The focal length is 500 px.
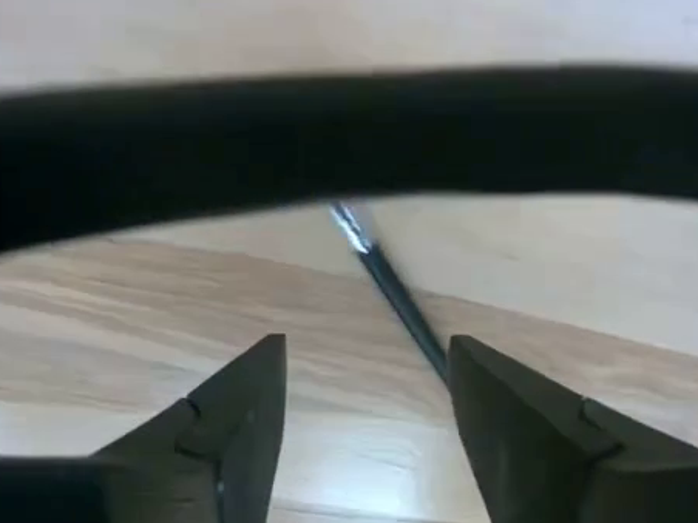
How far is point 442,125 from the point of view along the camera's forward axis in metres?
0.121

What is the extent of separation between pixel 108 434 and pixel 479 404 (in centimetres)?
12.5

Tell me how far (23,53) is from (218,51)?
0.140ft

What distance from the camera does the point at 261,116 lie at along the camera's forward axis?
0.380 ft

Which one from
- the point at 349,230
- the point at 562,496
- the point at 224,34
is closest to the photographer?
the point at 562,496

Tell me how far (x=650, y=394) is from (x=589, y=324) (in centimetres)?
4.1

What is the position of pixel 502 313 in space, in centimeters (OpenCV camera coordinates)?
(4.5, 1.6, 14.9)

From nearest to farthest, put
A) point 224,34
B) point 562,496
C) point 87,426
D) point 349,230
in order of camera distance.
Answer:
point 562,496
point 224,34
point 349,230
point 87,426

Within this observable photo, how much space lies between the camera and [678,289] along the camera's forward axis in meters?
0.151

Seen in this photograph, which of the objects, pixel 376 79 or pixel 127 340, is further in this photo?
pixel 127 340

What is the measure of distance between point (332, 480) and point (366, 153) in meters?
0.117

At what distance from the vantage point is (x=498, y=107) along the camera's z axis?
12.1 centimetres

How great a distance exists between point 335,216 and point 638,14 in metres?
0.083

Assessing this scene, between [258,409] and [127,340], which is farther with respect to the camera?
[127,340]

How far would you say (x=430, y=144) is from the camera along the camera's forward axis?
0.401ft

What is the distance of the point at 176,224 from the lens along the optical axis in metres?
0.127

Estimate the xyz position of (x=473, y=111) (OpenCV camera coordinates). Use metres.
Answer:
(0.029, -0.035, 0.121)

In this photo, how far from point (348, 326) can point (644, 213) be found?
8.7cm

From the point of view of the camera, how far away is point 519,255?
0.462 ft

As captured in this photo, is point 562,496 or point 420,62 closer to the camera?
point 562,496

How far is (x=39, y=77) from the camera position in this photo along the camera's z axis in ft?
0.358

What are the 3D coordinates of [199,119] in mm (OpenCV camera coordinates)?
(-35, -33, 115)

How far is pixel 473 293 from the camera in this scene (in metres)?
0.145
